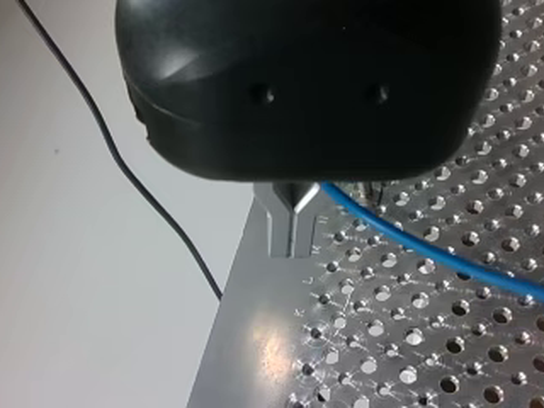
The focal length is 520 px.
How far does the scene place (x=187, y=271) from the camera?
1.105 meters

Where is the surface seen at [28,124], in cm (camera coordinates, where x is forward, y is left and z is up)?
(146.3, 69.7, 22.6)

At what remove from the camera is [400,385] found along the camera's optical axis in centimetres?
26.3

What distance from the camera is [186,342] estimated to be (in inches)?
40.60

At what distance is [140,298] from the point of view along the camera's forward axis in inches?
43.41

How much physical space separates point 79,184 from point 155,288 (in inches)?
15.30

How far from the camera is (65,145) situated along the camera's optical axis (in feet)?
4.542

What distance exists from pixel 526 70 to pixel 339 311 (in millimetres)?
194

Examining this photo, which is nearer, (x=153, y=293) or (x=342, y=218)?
(x=342, y=218)

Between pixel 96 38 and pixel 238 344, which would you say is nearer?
pixel 238 344

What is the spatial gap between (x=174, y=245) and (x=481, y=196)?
91.4cm

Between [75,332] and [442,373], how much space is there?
3.304 feet

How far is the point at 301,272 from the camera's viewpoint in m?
0.306

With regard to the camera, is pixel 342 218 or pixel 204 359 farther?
pixel 342 218

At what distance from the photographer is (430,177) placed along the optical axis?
314 mm

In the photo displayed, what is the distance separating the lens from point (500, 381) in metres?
0.253

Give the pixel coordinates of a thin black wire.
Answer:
(119, 160)

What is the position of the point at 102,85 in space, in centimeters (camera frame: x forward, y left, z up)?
(144.1, 47.3, 33.0)
